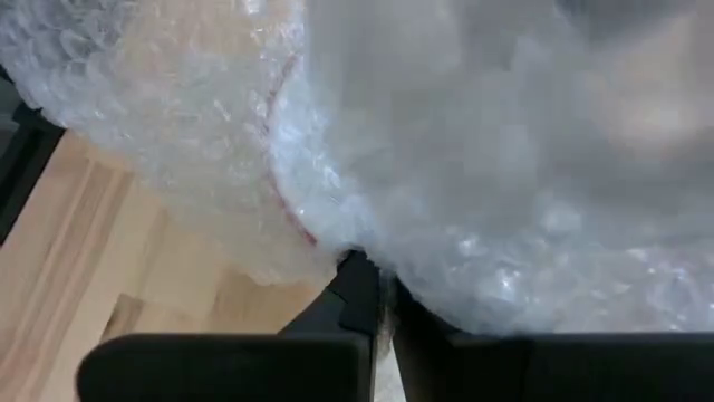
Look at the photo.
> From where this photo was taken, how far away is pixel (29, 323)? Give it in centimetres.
16.8 centimetres
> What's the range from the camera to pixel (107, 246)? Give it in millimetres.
179 millimetres
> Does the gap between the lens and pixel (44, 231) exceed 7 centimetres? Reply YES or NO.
YES
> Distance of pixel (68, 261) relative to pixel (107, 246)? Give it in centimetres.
1.8 centimetres
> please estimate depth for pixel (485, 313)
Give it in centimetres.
6.6 centimetres
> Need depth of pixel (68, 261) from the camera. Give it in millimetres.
175 millimetres
